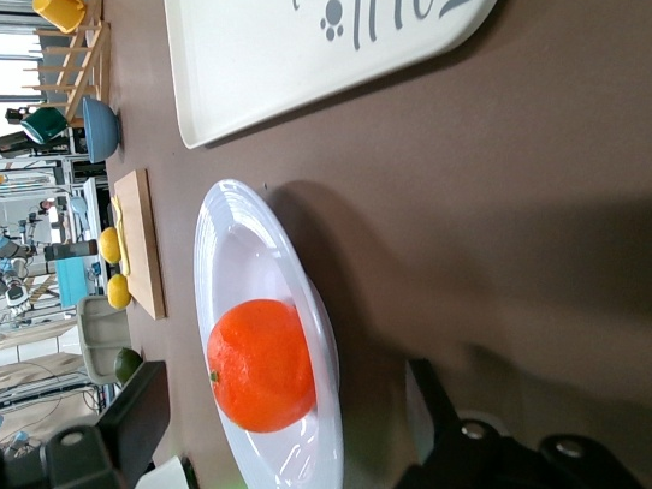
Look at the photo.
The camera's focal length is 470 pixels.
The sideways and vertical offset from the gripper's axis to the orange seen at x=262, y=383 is 1.7 cm to the left and 4.2 cm down.
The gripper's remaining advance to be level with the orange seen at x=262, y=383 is 7.0 cm.
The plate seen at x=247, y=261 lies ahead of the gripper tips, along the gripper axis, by 16.8 cm.
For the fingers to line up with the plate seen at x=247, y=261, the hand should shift 3.8 cm to the left.
